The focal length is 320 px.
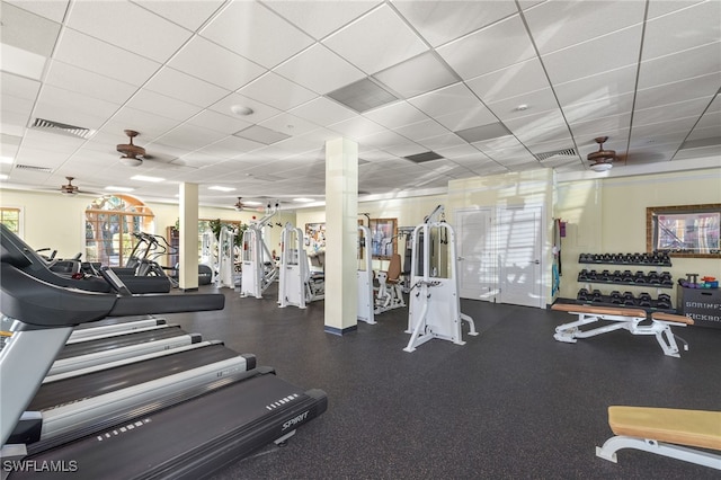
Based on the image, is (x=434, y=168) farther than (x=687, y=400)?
Yes

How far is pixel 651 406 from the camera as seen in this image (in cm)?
251

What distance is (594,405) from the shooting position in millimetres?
2551

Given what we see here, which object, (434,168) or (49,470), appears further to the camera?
(434,168)

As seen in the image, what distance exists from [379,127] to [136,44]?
253 centimetres

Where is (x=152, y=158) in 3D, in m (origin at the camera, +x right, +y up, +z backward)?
(-3.53, 1.39, -5.50)

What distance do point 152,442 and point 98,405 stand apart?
0.49 meters

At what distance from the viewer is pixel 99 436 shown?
63.1 inches

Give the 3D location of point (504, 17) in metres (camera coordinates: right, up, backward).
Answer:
(0.92, 1.42, -2.07)

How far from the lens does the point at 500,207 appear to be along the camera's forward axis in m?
6.64

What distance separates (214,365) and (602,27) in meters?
3.60

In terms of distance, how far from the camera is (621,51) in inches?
95.6

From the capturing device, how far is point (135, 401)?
192 cm

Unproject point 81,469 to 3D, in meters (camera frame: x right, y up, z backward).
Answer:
(-1.18, -0.97, -1.37)

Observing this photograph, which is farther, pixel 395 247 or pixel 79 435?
pixel 395 247

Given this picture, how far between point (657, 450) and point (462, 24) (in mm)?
2801

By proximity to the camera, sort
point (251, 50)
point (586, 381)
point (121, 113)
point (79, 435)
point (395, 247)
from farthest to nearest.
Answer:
point (395, 247)
point (121, 113)
point (586, 381)
point (251, 50)
point (79, 435)

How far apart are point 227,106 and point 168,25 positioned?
4.26ft

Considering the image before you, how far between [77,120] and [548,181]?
23.7 ft

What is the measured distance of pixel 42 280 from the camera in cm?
104

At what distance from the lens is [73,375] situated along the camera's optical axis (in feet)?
7.28

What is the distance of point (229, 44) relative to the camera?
92.4 inches

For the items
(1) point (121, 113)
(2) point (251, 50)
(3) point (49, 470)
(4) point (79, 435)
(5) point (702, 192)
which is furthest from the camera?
(5) point (702, 192)
